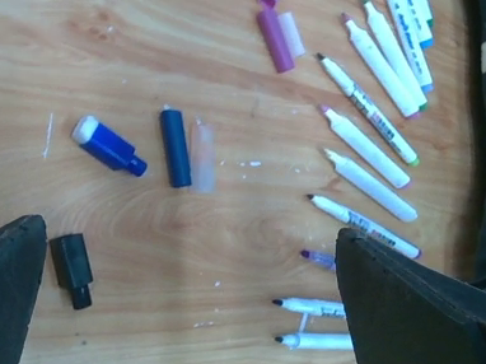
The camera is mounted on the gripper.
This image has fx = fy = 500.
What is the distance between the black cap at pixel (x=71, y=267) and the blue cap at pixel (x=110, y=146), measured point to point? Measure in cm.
Straight line: 5.9 cm.
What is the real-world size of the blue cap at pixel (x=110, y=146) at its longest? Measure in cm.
4.1 cm end to end.
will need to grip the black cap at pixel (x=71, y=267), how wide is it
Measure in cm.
It's about 1.6 cm across.
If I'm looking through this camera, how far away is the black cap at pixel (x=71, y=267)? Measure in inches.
Looks like 8.7 in.
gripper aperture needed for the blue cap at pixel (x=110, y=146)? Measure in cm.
I'd estimate 1.5 cm.
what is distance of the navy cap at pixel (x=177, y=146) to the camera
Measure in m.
The depth is 0.266 m.
